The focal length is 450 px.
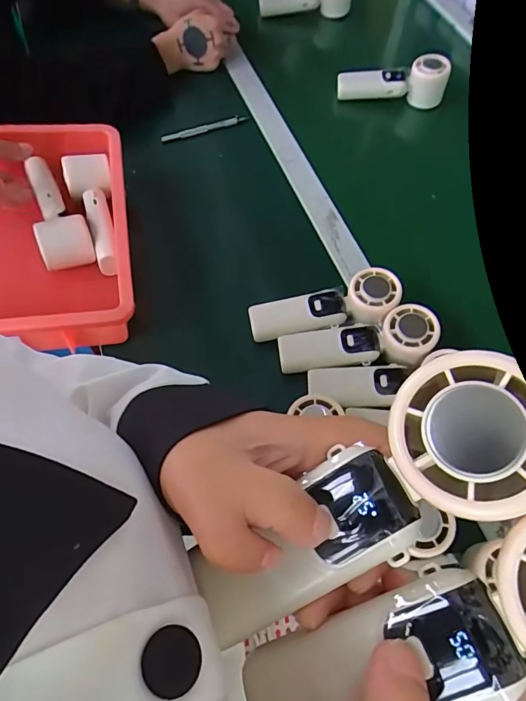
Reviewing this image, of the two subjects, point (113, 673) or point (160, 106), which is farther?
point (160, 106)

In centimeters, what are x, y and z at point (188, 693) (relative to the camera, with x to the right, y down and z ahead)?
(-2.3, 10.5, 13.7)

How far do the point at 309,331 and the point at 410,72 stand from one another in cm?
47.9

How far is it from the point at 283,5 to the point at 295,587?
961mm

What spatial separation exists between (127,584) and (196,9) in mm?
841

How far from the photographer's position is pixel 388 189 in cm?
85.4

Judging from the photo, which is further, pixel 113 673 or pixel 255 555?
pixel 255 555

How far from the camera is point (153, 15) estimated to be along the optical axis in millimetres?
784

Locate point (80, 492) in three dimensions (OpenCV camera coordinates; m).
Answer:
(-0.059, 0.046, 0.144)

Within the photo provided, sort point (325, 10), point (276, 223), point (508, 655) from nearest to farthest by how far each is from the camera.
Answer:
point (508, 655) < point (276, 223) < point (325, 10)

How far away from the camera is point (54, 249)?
523 millimetres

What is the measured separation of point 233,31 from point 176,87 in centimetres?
12.4

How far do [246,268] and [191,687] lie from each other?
57.5 centimetres

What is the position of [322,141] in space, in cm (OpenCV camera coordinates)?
(10.3, -35.9, 76.9)

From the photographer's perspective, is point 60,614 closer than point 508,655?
Yes

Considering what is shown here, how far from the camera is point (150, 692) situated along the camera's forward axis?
0.440 ft

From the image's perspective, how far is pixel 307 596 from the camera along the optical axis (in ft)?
0.59

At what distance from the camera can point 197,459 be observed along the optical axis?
171mm

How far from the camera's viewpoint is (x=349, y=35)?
910 millimetres

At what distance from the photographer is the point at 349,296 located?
494 mm

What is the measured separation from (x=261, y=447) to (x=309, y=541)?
0.131ft

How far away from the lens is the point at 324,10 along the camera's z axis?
0.82 metres

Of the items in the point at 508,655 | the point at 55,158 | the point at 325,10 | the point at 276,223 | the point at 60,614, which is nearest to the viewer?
the point at 60,614
